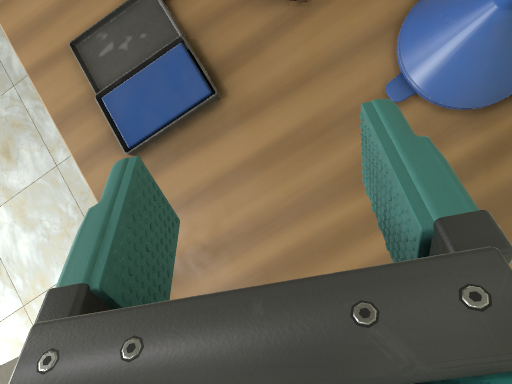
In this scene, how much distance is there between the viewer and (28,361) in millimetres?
69

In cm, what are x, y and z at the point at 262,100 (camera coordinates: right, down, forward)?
(0.6, -8.9, 34.0)

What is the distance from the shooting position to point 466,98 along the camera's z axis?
29.6 centimetres

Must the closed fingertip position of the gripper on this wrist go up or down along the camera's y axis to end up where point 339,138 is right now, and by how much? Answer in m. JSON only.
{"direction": "up", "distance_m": 0.041}

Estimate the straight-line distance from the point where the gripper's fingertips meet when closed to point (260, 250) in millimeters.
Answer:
210

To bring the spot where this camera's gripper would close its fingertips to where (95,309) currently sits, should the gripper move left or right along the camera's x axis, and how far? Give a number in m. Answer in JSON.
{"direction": "left", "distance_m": 0.041}

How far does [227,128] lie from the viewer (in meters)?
0.34

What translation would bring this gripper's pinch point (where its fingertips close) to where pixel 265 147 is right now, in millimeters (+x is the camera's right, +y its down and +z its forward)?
(8, -35, 206)

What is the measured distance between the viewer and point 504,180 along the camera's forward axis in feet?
0.98

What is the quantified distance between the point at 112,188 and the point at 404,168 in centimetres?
8.7

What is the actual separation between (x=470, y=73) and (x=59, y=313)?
12.53 inches

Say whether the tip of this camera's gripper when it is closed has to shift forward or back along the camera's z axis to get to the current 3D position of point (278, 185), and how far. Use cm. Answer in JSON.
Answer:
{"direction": "forward", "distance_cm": 20.1}

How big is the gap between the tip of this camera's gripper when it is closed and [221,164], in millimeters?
216

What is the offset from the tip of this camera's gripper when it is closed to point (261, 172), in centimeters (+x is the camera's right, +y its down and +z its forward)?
(0.5, -1.0, 20.5)

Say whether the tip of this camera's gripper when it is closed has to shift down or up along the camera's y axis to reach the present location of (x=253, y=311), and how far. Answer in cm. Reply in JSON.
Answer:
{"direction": "down", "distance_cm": 3.0}

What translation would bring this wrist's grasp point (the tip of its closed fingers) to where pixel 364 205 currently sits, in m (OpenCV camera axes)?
(0.098, 0.021, 0.187)

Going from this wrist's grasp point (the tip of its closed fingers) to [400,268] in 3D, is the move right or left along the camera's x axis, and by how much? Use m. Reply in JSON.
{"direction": "right", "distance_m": 0.026}

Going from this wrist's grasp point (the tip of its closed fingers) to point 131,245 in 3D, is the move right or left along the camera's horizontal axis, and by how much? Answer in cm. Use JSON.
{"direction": "left", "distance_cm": 3.8}

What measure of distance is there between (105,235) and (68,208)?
4.744 ft

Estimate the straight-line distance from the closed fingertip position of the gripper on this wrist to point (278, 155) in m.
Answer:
0.21
